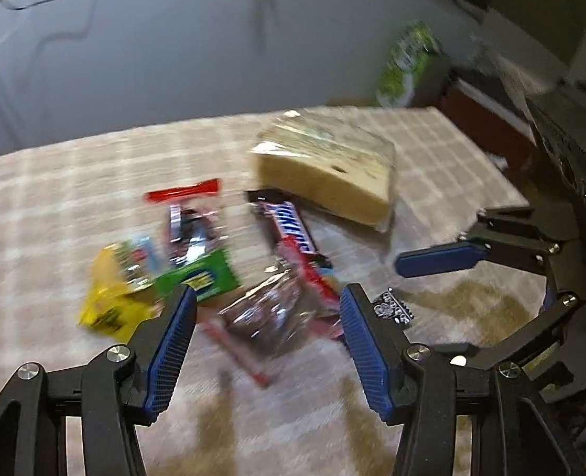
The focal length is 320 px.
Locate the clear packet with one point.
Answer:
(270, 313)

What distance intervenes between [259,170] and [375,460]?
21.3cm

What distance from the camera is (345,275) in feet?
0.75

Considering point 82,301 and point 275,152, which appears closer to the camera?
point 82,301

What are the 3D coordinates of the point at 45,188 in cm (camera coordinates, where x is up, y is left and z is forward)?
(3.6, 20.1, 20.5)

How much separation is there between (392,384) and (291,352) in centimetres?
11.5

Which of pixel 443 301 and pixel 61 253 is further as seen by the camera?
pixel 443 301

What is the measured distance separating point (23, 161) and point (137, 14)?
1.484 feet

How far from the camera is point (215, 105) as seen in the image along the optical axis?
732 mm

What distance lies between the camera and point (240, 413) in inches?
6.05

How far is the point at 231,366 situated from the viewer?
6.70 inches

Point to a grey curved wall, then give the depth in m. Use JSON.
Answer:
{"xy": [170, 43], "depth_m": 0.552}

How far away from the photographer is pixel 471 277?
250 millimetres

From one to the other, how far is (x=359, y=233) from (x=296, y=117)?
0.11 meters

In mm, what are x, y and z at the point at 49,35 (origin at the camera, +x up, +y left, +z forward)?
(384, 470, 395)

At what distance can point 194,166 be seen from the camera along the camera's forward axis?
10.17 inches

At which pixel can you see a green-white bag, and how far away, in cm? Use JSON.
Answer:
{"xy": [406, 64], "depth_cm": 78.4}

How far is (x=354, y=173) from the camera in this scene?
232 mm

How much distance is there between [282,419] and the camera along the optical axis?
0.16 meters
